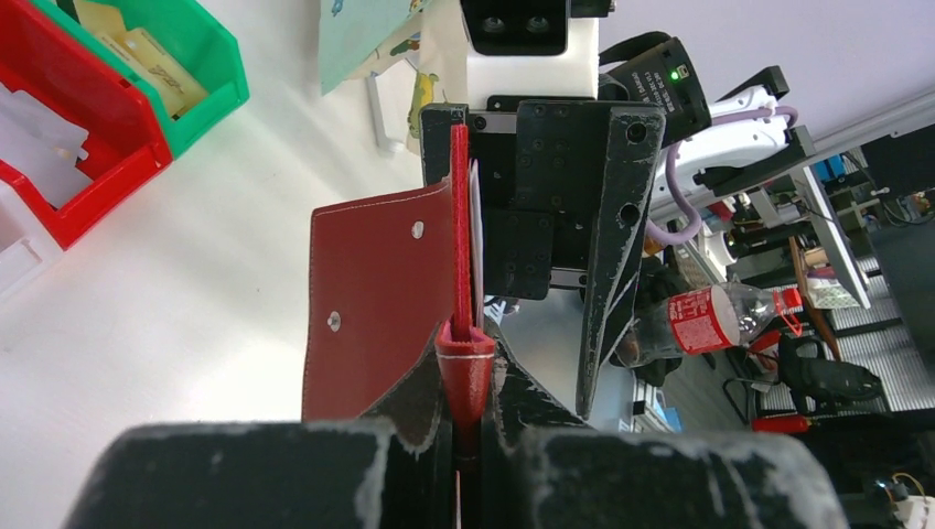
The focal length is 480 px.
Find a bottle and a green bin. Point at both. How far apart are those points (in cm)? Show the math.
Bottle: pixel (712, 319), depth ≈ 76.2 cm
Green bin: pixel (176, 21), depth ≈ 45.5 cm
Gap across the image ≈ 74.2 cm
Depth gap = 76.2 − 45.5 = 30.7 cm
Straight-line distance = √(gap across the image² + depth gap²) = √(74.2² + 30.7²) = 80.3 cm
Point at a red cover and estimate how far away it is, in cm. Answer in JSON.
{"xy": [380, 270], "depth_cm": 18.3}
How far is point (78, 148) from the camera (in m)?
0.39
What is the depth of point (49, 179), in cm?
37.1
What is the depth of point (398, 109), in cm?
70.0
